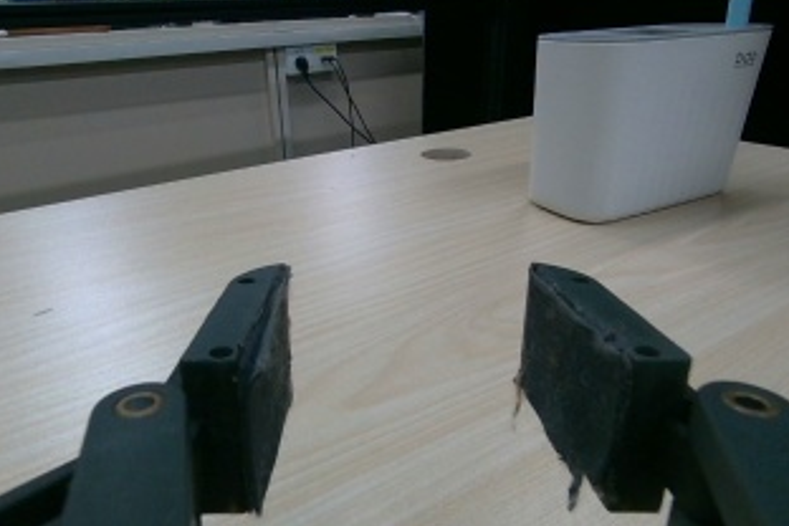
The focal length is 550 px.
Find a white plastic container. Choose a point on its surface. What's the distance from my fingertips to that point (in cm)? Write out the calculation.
Where the fingertips would meet: pixel (411, 301), depth: about 11.4 cm
White plastic container: pixel (646, 89), depth: about 31.7 cm
Forward = object depth - fingertip depth = 31.7 - 11.4 = 20.3 cm
Right of the fingertips: about 15.4 cm
Down from the fingertips: about -11.0 cm
Straight-line distance = sqrt(forward^2 + right^2 + down^2) = sqrt(20.3^2 + 15.4^2 + (-11.0)^2) = 27.8 cm
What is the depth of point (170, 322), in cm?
26.1
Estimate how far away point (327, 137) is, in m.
1.771
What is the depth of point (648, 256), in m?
0.311
